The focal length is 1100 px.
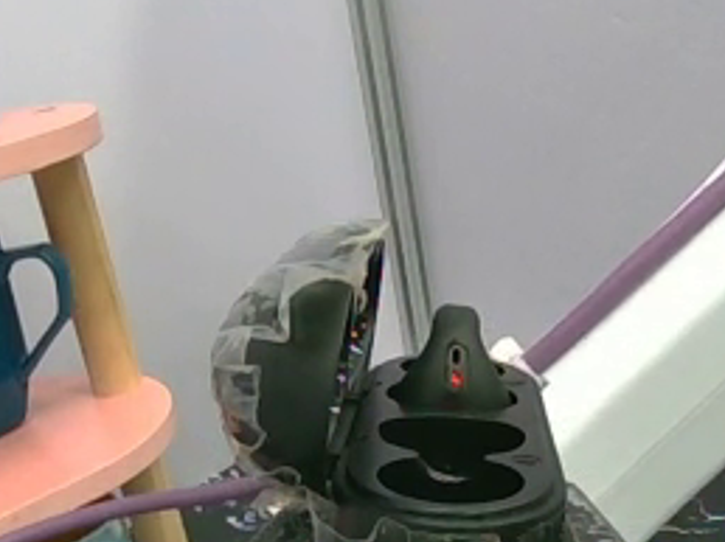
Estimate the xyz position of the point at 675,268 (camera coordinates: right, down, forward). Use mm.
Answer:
(86, -1, 296)

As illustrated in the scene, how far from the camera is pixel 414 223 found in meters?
1.122

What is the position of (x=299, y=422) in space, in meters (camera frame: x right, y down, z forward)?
(-0.006, 0.015, 0.109)

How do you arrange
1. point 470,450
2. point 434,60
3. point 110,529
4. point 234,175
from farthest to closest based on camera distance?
1. point 434,60
2. point 234,175
3. point 110,529
4. point 470,450

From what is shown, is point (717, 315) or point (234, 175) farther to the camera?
point (234, 175)

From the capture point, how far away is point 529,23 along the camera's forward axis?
970 millimetres

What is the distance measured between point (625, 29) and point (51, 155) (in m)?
0.540

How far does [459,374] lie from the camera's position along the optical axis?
0.431 ft

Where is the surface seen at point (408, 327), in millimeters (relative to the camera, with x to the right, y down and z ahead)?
(50, 60, 1152)

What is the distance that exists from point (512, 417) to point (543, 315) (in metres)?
0.944

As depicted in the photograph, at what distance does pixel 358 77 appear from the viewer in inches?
42.50

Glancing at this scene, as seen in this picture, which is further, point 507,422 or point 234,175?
point 234,175

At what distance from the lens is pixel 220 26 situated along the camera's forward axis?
0.948 meters

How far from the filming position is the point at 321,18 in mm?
1037

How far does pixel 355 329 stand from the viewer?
0.376ft

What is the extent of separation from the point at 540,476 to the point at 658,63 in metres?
0.838

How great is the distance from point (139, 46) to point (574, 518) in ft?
2.683

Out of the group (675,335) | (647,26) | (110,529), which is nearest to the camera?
(675,335)

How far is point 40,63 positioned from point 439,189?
41.5 cm

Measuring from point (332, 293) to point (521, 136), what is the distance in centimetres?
92.6

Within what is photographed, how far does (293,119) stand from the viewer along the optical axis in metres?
1.019

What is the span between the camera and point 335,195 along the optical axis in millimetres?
1071
